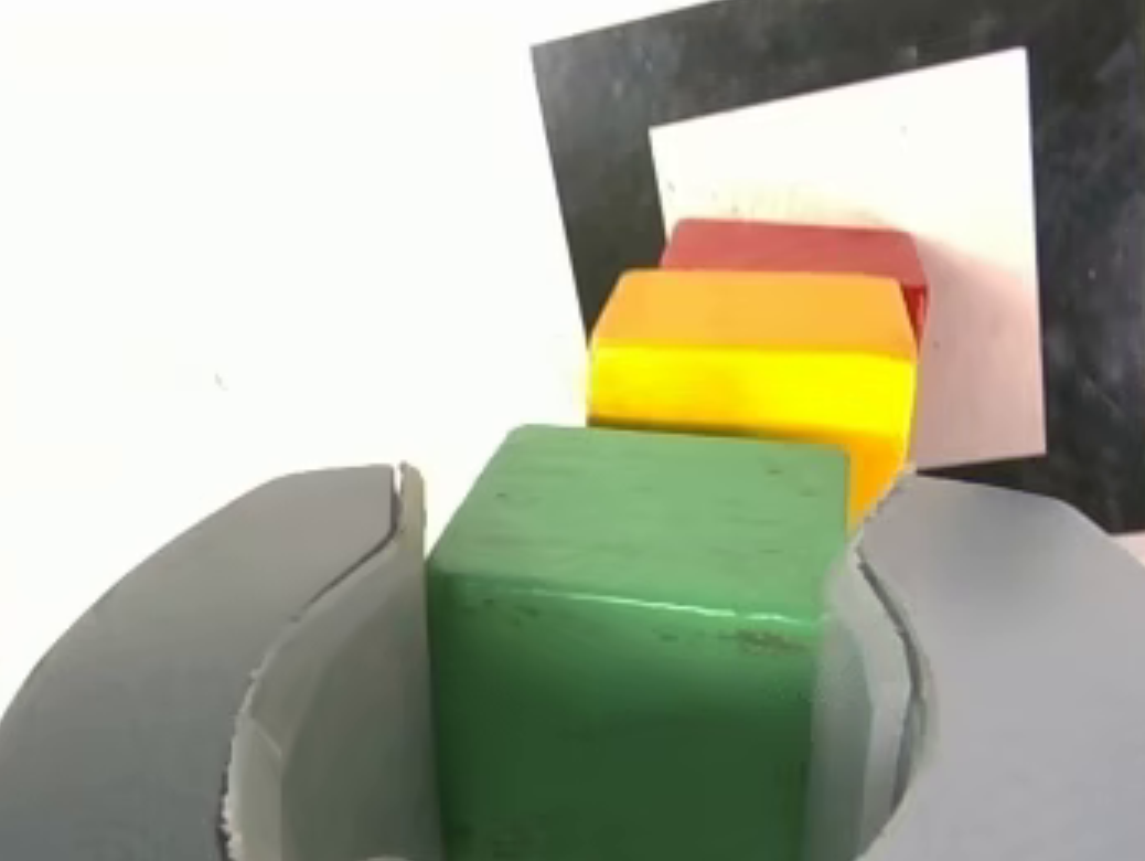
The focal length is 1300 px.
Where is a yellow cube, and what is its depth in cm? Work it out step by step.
Location: (805, 355)
Endpoints: (594, 353), (911, 405)
Apparent size = √((911 - 594)² + (405 - 353)²) = 321 px
Physical size ≈ 4.0 cm
Depth = focal length × physical size / apparent size = 1300 × 4.0 / 321 = 16.2 cm
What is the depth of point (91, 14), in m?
0.242
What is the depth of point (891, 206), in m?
0.222
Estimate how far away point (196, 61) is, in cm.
24.1
